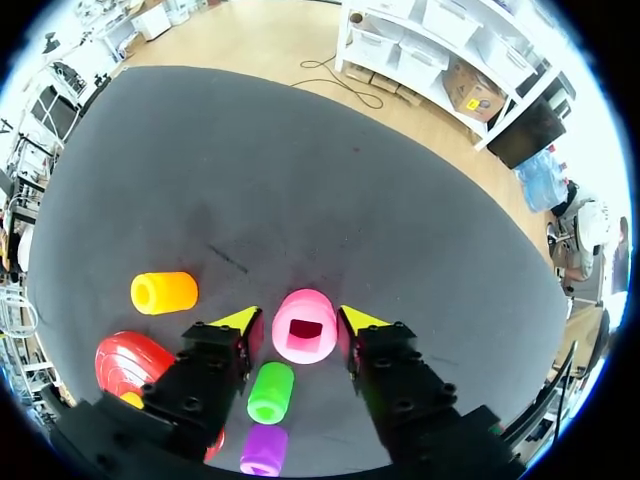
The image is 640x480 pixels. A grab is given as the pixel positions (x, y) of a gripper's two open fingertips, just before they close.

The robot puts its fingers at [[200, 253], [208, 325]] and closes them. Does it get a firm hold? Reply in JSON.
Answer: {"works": false, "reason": "misses"}

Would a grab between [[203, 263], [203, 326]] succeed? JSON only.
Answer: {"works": false, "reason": "misses"}

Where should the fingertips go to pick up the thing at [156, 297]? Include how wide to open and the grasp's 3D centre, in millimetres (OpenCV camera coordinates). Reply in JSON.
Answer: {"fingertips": [[165, 259], [175, 326]], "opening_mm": 52, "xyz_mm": [-104, 45, 130]}

